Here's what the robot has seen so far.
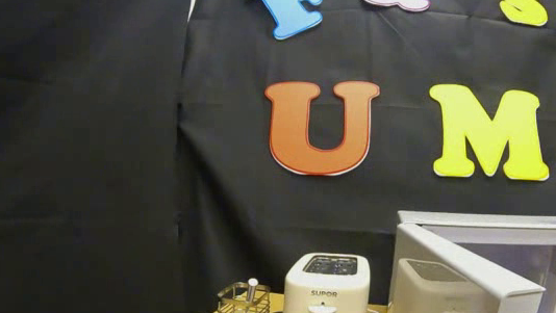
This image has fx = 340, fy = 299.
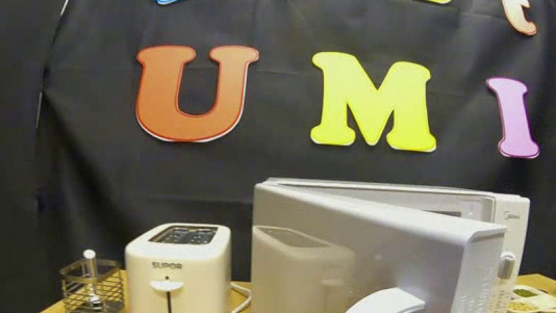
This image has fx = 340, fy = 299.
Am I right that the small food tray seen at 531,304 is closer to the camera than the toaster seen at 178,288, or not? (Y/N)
N

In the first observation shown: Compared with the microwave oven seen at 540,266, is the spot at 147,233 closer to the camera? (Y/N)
N

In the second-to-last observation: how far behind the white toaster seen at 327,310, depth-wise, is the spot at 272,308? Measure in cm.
25.0 centimetres

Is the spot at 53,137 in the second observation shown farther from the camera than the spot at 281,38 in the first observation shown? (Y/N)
N

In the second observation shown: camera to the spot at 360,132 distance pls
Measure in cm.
82.7 centimetres

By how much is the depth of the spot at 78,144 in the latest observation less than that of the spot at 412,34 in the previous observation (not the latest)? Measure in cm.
15.9 centimetres

